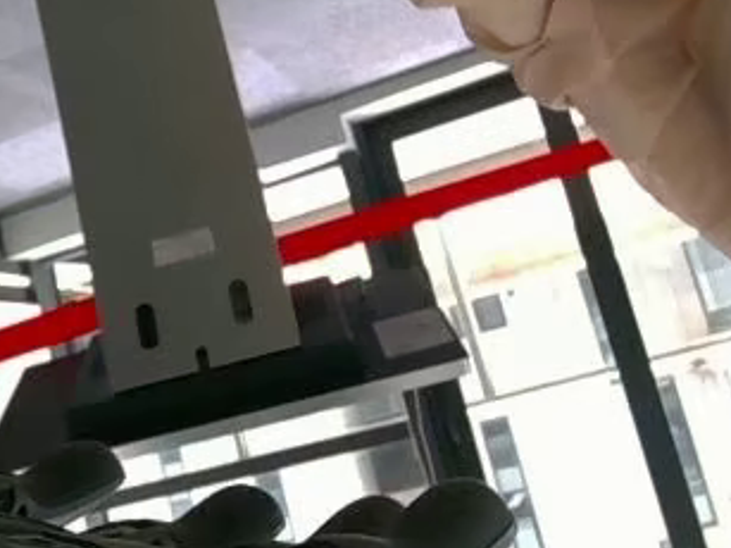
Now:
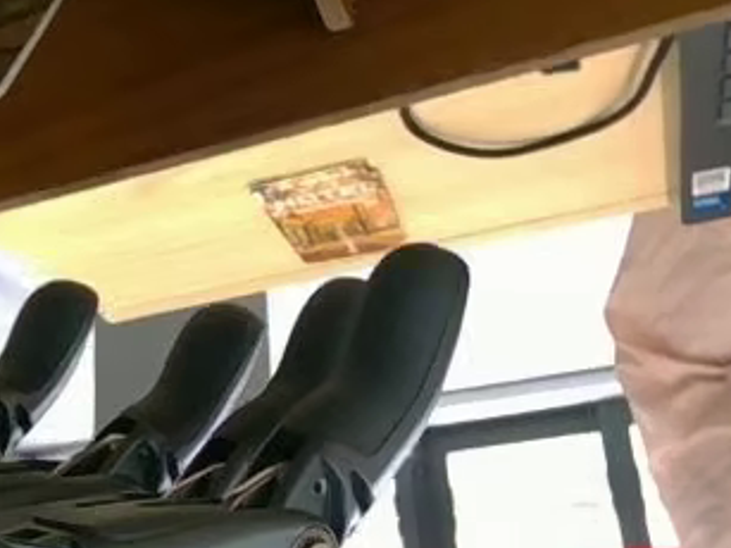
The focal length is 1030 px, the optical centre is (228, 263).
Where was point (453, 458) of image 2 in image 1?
[399, 144]
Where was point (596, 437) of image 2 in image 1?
[532, 99]
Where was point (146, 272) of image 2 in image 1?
out of view
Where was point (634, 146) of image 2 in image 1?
out of view
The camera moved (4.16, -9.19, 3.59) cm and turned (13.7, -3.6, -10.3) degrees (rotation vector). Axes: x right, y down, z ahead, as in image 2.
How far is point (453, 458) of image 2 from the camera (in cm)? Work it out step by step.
Match in image 1: (399, 144)
Lens distortion: small
Without the rotation = (399, 144) rotated by (-13.7, 3.6, 10.3) degrees = (464, 429)
Parallax in y = 429 - 458 = -29 px
Pixels from centre = 429 - 263 = 166 px
Depth = (focal length * move down - pixels from centre * move ahead) / parallax = (1030 * (-9.19) - 166 * 3.59) / (-29) = (-9465.7 - 595.94) / (-29) = -10061.64 / (-29) = 347.0 cm
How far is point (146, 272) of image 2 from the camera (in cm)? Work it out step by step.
Match in image 1: out of view, so can't triangulate
Depth ~ 55.5 cm
